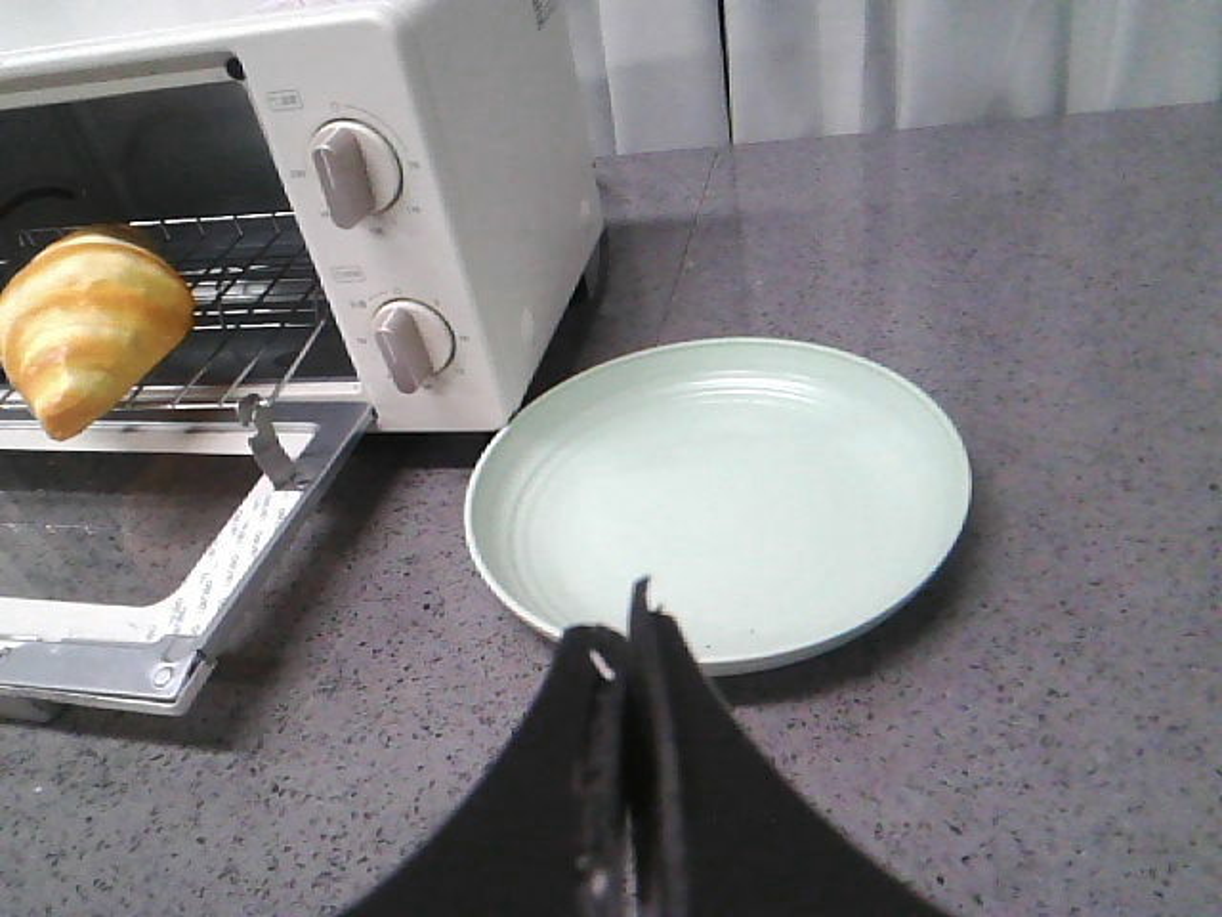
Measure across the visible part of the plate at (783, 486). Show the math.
Physical size ≈ 18.9 cm
Edge pixels: (466, 506), (967, 506)
Apparent size = 967 - 466 = 501 px
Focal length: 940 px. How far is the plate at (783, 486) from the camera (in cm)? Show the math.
Distance = focal length * physical size / apparent size = 940 * 18.9 / 501 = 35.5 cm
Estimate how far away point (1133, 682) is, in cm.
29.8
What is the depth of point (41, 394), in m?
0.370
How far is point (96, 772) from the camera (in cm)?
33.6
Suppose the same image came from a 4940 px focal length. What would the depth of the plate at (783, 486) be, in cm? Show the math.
Distance = focal length * physical size / apparent size = 4940 * 18.9 / 501 = 186.4 cm
